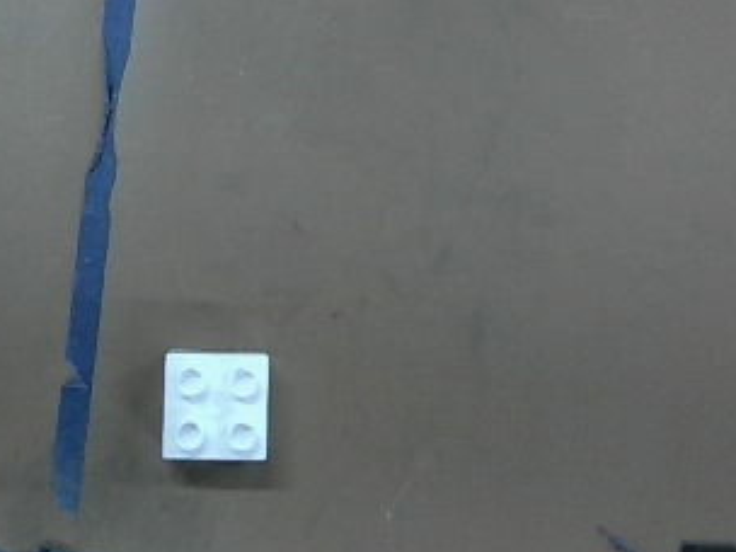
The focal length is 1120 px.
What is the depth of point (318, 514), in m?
0.36
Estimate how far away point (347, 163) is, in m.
0.37
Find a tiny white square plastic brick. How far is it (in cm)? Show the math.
Pixel: (216, 391)
Edges: (215, 352), (215, 461)
Apparent span = 461 - 352 = 109 px
Real span ≈ 3.3 cm
Distance from the camera = focal length × real span / apparent span = 1120 × 3.3 / 109 = 33.9 cm
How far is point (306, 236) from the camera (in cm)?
36.7
